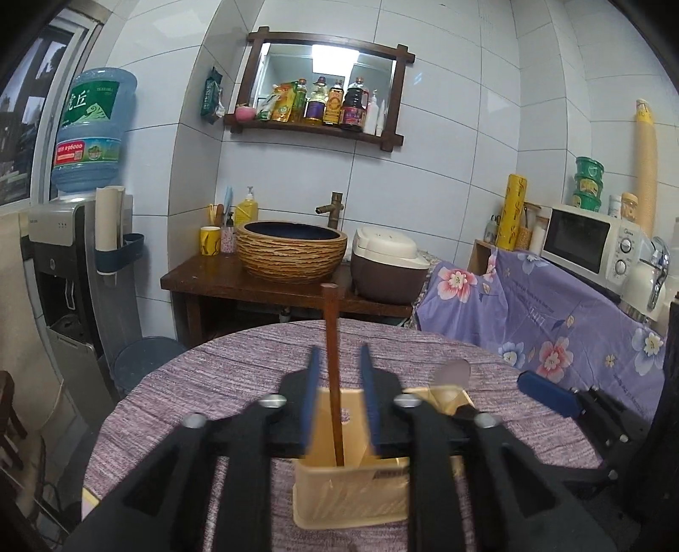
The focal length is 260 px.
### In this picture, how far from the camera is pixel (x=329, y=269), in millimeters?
814 mm

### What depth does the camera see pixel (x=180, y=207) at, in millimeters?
735 mm

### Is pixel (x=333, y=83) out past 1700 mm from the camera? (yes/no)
no

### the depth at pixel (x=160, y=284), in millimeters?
733 mm

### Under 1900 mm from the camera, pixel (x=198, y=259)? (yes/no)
yes

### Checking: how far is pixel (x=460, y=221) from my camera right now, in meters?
1.168 m

